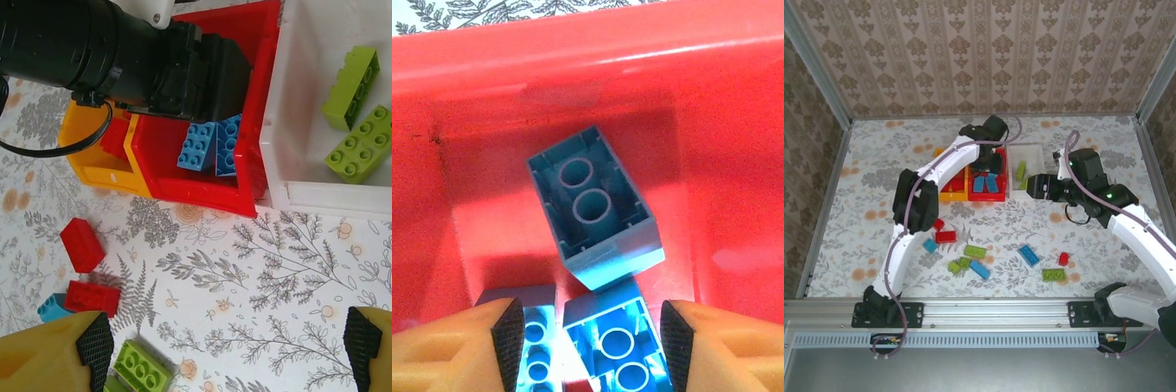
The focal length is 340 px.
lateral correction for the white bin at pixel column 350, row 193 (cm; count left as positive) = -9
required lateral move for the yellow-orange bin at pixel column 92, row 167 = left
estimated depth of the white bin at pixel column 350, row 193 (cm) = 25
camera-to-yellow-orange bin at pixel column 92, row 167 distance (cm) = 40
